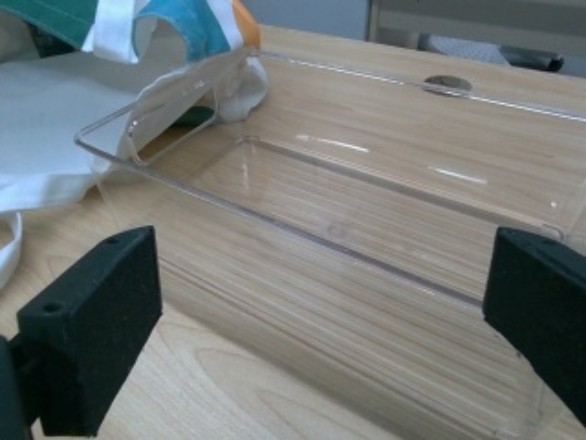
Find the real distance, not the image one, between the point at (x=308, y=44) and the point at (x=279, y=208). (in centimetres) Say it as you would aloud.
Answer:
Thirty-four centimetres
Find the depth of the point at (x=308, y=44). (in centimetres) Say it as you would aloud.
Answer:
Fifty-four centimetres
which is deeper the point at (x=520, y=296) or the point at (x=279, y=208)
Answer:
The point at (x=279, y=208)
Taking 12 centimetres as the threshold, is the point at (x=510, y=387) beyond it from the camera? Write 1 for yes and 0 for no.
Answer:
1
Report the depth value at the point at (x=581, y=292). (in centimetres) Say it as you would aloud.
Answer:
Seven centimetres
